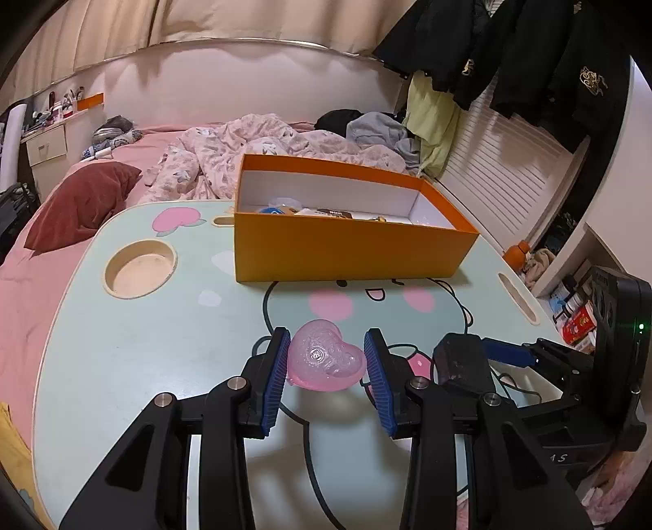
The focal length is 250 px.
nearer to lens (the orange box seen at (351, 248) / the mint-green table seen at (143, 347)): mint-green table
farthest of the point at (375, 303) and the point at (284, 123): point at (284, 123)
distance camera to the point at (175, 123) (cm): 110
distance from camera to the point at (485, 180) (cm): 79
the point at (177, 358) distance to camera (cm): 14
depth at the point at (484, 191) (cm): 81
